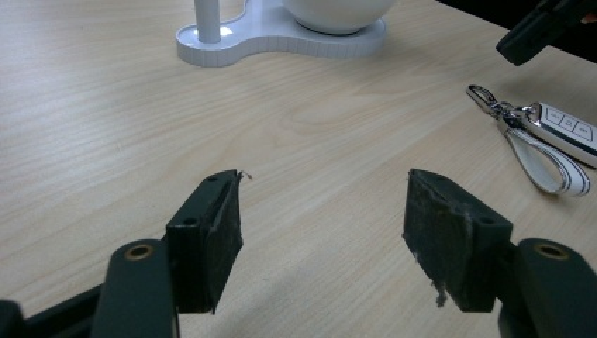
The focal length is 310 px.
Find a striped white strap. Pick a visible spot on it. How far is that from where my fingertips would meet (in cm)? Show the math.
Where the fingertips would meet: at (324, 189), depth ≈ 11.4 cm
Striped white strap: at (569, 183), depth ≈ 18.8 cm
Forward = object depth − fingertip depth = 18.8 − 11.4 = 7.4 cm
Right of the fingertips ≈ 15.9 cm
Down from the fingertips ≈ 0.2 cm
Distance = √(forward² + right² + down²) = √(7.4² + 15.9² + 0.2²) = 17.5 cm
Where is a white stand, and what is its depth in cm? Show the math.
Pixel: (264, 31)
Opposite edges: (176, 33), (385, 33)
Apparent size = 385 − 176 = 209 px
Physical size ≈ 21.8 cm
Distance from the camera = focal length × physical size / apparent size = 310 × 21.8 / 209 = 32.3 cm
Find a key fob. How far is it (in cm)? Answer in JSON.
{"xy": [569, 133], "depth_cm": 23.9}
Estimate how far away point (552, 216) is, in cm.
19.4
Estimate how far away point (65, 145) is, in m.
0.18
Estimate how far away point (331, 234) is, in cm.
16.3
